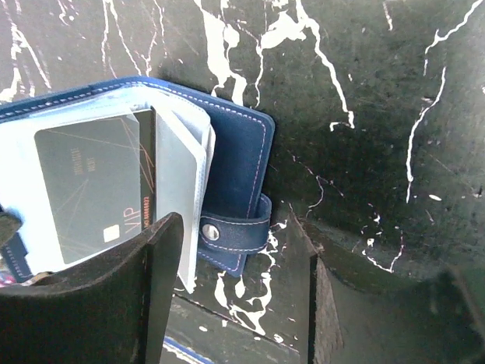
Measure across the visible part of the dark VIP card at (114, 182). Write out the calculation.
Real size: about 5.2 cm
Edge pixels: (49, 198), (154, 173)
Size in the image = sqrt((154 - 49)^2 + (198 - 173)^2) = 108 px
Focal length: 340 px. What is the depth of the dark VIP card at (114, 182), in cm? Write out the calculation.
Distance = focal length * real size / size in the image = 340 * 5.2 / 108 = 16.4 cm
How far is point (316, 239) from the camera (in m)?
0.107
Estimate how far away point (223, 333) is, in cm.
25.5
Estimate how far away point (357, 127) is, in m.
0.137
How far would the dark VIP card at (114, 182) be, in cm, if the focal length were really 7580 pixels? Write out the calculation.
Distance = focal length * real size / size in the image = 7580 * 5.2 / 108 = 365.0 cm
